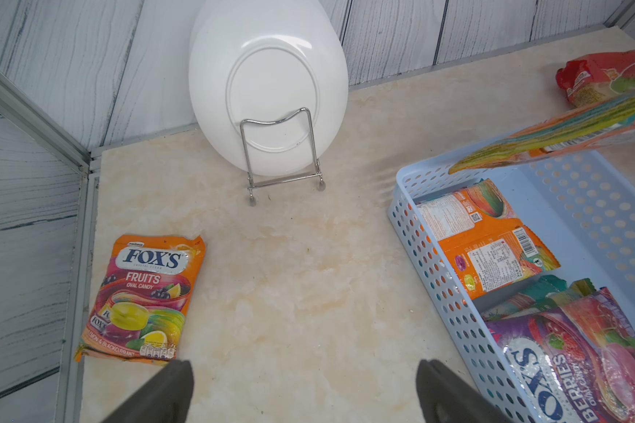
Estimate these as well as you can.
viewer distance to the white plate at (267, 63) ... 27 cm
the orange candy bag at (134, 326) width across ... 12 cm
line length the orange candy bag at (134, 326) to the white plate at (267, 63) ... 33 cm
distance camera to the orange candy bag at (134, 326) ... 30 cm
